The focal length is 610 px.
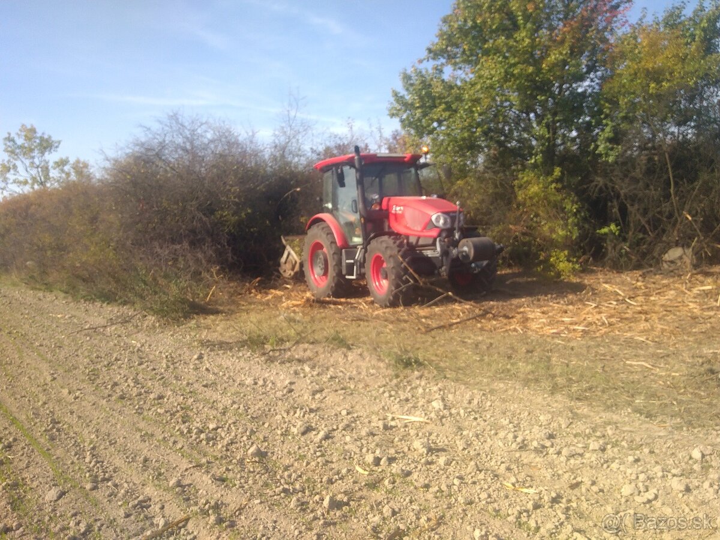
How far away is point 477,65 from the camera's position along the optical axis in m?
12.1

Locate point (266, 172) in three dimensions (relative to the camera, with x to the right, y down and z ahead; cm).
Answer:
(-191, -199, 1246)

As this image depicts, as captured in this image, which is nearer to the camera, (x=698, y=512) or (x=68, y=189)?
(x=698, y=512)

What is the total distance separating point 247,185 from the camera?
11836mm

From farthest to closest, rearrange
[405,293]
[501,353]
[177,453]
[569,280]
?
[569,280]
[405,293]
[501,353]
[177,453]

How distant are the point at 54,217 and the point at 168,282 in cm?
615

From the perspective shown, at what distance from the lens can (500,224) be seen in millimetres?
11891

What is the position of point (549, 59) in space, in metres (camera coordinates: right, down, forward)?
(3.36, -3.73, 10.81)

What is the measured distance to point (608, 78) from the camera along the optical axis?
11438 millimetres

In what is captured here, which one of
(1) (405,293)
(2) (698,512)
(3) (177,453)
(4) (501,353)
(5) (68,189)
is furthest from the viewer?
(5) (68,189)

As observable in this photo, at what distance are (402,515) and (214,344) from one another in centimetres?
416

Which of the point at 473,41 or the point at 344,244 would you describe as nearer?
the point at 344,244

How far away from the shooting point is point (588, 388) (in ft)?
16.8

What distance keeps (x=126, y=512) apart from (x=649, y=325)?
242 inches

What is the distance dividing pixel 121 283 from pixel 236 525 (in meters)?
7.64

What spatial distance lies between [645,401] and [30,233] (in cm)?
1396

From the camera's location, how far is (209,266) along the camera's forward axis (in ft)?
35.8

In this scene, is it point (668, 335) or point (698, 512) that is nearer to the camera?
point (698, 512)

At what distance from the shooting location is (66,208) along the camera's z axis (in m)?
13.7

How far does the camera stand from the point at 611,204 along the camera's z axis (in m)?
11.6

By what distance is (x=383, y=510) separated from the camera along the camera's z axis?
338cm

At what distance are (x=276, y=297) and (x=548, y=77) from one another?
20.7 ft

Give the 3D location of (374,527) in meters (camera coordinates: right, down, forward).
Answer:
(0.07, 1.36, 3.23)
